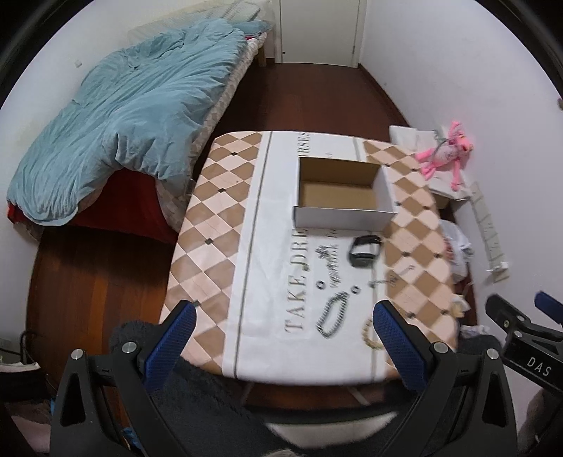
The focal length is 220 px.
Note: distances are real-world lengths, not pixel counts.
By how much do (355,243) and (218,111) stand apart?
2.078 ft

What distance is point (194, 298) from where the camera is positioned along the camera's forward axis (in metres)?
0.345

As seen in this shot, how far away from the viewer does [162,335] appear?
2.96 inches

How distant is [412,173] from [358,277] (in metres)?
0.328

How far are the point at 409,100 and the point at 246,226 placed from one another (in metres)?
1.456

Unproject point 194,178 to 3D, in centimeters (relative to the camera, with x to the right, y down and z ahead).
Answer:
(-27.6, -18.9, 61.9)

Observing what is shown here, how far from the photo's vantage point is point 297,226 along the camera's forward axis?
15.67 inches

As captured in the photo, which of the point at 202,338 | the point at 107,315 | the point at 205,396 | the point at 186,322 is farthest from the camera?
the point at 107,315

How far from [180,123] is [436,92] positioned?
4.124 feet

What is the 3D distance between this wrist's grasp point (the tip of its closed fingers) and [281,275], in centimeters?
23.3

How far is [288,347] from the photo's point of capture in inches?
12.22

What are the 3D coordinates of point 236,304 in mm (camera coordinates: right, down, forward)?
(-76, 109, 341)

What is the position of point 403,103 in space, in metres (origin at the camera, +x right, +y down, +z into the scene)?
(0.862, -0.965, 1.141)

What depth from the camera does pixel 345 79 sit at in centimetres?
159.1

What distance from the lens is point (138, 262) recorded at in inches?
32.77

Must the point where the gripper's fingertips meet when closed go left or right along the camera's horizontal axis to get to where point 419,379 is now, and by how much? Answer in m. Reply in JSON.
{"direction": "right", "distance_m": 0.053}

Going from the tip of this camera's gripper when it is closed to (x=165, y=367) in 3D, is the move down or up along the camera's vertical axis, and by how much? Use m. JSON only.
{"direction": "down", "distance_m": 0.020}

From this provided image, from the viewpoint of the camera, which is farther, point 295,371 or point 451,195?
point 451,195

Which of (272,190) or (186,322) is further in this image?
(272,190)

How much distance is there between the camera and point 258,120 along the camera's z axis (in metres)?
1.254

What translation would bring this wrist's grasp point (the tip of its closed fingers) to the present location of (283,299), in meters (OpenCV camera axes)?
(0.002, 0.064, 0.214)

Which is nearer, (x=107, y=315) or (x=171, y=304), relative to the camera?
(x=171, y=304)

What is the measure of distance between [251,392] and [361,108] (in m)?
1.833

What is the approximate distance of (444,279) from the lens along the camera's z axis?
1.130 feet

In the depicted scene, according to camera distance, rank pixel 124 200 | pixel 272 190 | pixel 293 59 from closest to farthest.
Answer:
pixel 272 190
pixel 124 200
pixel 293 59

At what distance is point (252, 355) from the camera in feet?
1.000

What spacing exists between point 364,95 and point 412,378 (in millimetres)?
1994
